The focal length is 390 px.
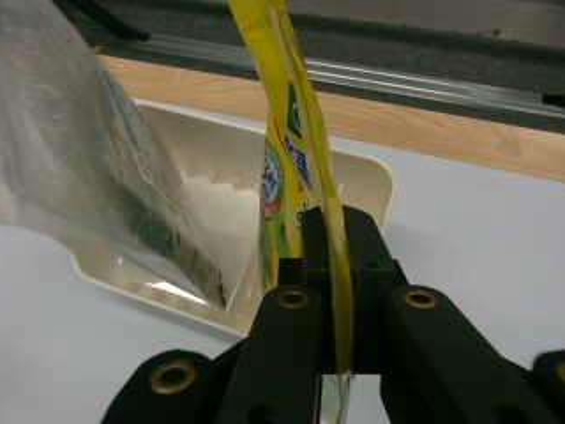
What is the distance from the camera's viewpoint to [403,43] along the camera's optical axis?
1.25 metres

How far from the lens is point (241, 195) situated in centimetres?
37.3

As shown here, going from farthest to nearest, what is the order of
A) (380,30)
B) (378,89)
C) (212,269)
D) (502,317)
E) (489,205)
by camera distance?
(380,30)
(378,89)
(489,205)
(502,317)
(212,269)

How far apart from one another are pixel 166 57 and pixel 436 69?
919mm

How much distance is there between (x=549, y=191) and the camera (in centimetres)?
34.2

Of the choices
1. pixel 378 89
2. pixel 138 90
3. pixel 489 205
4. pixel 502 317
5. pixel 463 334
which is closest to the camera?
pixel 463 334

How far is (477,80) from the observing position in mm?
1162

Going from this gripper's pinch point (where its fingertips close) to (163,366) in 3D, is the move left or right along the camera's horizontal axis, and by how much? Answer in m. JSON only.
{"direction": "left", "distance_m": 0.032}

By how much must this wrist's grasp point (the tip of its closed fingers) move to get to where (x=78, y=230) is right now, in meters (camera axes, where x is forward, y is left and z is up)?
(0.015, 0.080, 0.000)

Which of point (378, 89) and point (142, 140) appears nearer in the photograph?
point (142, 140)

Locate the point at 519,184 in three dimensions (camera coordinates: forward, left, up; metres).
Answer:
(0.349, -0.223, 0.026)

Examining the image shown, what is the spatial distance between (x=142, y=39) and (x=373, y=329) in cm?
158.1

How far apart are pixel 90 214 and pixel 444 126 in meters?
0.38

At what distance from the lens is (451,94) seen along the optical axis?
3.757 feet

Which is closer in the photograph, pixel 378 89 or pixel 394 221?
pixel 394 221

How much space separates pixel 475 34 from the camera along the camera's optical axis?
1.24 m

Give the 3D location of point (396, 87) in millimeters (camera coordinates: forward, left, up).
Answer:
(1179, -356, 388)

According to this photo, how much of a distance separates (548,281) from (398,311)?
31.9 centimetres

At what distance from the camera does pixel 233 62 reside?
1.32 m

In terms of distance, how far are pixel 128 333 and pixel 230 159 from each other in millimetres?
173

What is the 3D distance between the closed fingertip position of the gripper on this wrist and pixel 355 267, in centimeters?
3.3

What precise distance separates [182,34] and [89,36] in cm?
36.0

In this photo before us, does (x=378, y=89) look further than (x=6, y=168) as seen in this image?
Yes

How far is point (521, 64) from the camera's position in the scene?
1.17m

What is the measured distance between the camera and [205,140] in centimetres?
33.4

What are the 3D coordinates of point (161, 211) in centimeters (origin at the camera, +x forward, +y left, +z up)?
(19.5, 6.0, 0.0)

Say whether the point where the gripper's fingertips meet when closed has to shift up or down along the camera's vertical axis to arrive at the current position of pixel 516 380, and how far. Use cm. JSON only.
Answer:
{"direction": "down", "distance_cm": 1.6}
